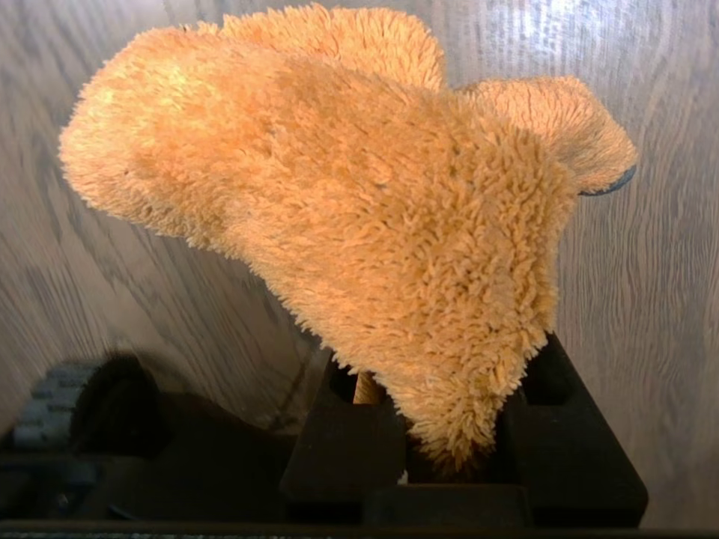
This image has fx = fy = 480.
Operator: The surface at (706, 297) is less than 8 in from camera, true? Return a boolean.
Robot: False
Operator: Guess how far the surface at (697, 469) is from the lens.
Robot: 54.8 cm.
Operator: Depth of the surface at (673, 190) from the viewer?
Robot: 40.8 cm.
